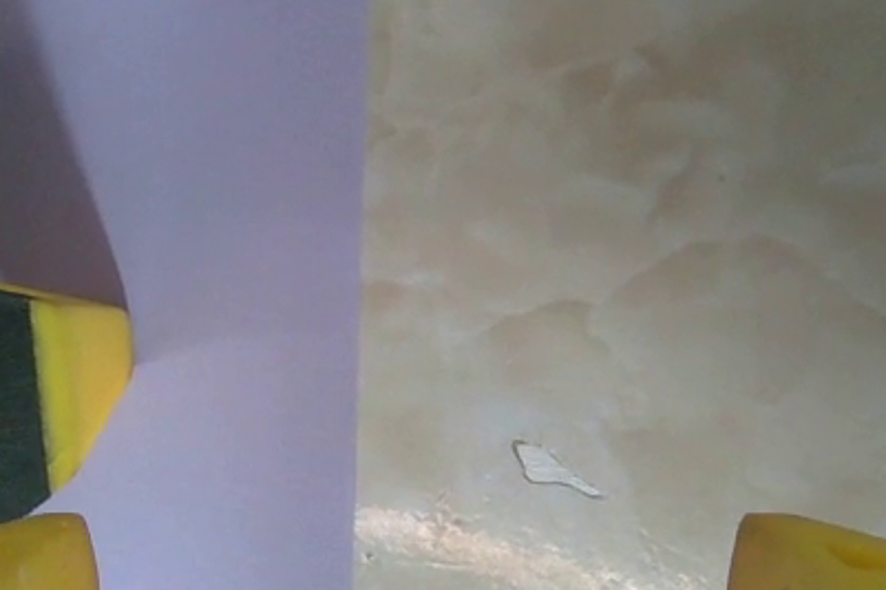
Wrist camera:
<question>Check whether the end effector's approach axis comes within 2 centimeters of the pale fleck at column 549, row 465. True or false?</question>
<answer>false</answer>
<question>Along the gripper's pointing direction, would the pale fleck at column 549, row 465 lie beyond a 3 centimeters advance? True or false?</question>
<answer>true</answer>
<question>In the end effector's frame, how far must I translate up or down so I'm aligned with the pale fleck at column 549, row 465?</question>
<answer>down by 3.3 centimeters</answer>
